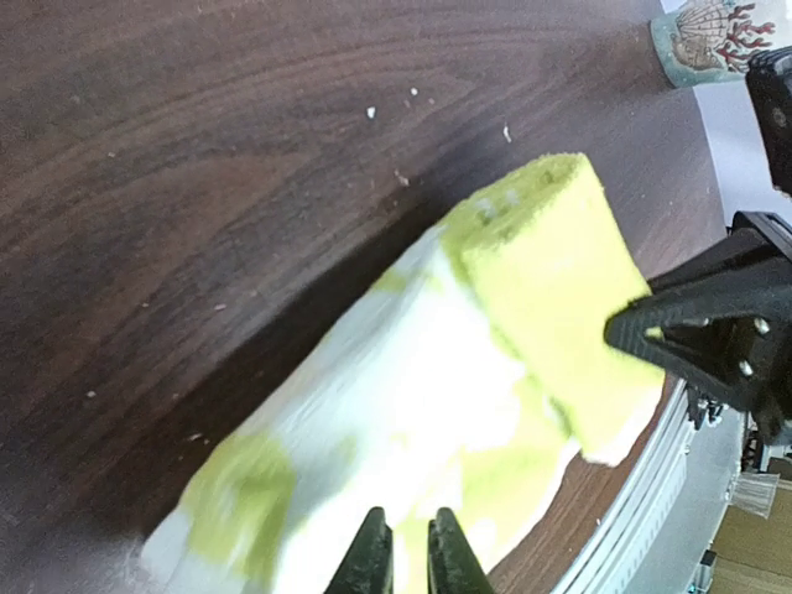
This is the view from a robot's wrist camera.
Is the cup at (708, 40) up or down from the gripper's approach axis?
It's up in the gripper's frame.
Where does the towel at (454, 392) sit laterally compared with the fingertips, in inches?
0.5 in to the right.
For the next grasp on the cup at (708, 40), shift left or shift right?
That's right.
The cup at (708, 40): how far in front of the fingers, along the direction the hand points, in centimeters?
Around 25.5 cm forward.
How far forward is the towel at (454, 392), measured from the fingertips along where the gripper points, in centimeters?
About 4.1 cm along the axis.
